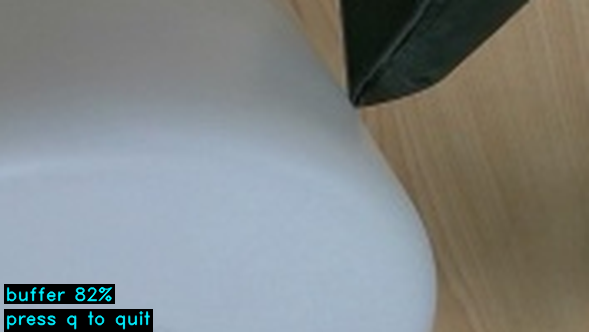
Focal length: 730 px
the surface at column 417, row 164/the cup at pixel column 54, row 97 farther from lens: the surface at column 417, row 164
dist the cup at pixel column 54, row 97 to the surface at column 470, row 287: 11 inches
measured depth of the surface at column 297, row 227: 3 inches
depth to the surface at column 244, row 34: 3 inches
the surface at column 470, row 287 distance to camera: 13 inches
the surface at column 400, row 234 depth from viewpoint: 3 inches
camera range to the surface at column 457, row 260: 12 inches
